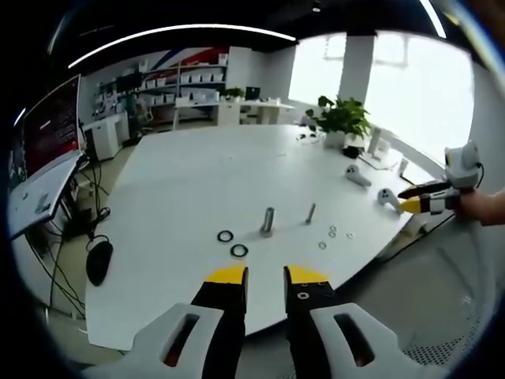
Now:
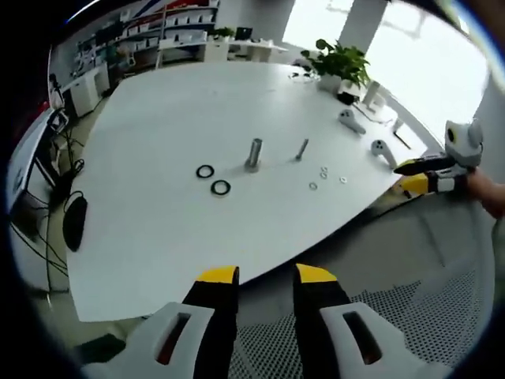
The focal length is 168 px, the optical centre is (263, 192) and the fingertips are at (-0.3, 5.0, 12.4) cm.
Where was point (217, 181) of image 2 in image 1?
[236, 245]
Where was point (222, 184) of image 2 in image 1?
[241, 248]
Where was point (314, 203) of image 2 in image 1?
[324, 261]
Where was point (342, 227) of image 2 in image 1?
[349, 279]
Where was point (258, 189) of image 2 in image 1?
[273, 252]
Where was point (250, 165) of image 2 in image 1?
[265, 230]
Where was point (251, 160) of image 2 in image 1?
[265, 227]
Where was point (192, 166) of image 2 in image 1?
[213, 231]
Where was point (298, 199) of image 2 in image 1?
[309, 259]
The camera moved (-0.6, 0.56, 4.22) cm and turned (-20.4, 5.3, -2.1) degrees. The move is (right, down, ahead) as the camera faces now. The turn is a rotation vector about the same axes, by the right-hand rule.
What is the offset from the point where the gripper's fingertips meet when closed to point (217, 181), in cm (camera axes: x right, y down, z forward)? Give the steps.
In image 1: (236, 245)
Lens distortion: small
Corrected for the turn = (236, 245) rotated by (20.4, -5.3, 2.1) degrees = (220, 183)
Parallax in x = 220 - 217 = 3 px, too small to triangulate
Estimated depth ≈ 29.8 cm
Right of the camera ≈ -8.4 cm
Down from the camera ≈ -1.9 cm
Offset = (right, down, depth) - fingertips = (-8.4, -1.9, 29.8) - (-0.3, 5.0, 12.4) = (-8.1, -6.9, 17.4) cm
Between the fingers? no
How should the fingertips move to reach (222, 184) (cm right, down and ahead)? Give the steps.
In image 1: (241, 248)
Lens distortion: small
Corrected for the turn = (241, 248) rotated by (20.4, -5.3, 2.1) degrees = (225, 186)
Parallax in x = 225 - 222 = 3 px, too small to triangulate
Estimated depth ≈ 29.7 cm
Right of the camera = (x - centre x) × depth / focal length = (222 - 263) × 29.7 / 168 = -7.2 cm
Down from the camera = (y - centre y) × depth / focal length = (184 - 192) × 29.7 / 168 = -1.4 cm
Offset = (right, down, depth) - fingertips = (-7.2, -1.4, 29.7) - (-0.3, 5.0, 12.4) = (-6.9, -6.4, 17.3) cm
Between the fingers? no
